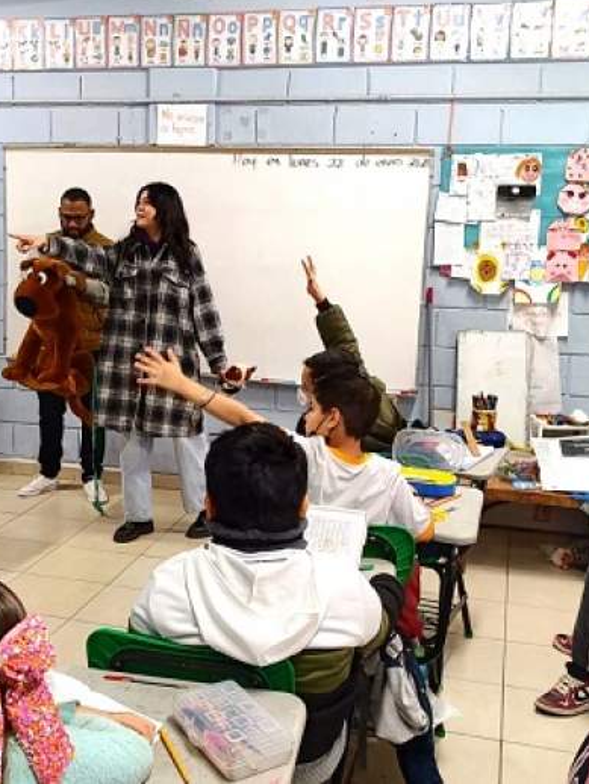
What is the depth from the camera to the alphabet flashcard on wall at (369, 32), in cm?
482.8
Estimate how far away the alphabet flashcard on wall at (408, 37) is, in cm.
477.0
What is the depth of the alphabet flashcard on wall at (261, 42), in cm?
500.4
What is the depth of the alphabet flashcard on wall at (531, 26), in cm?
458.6
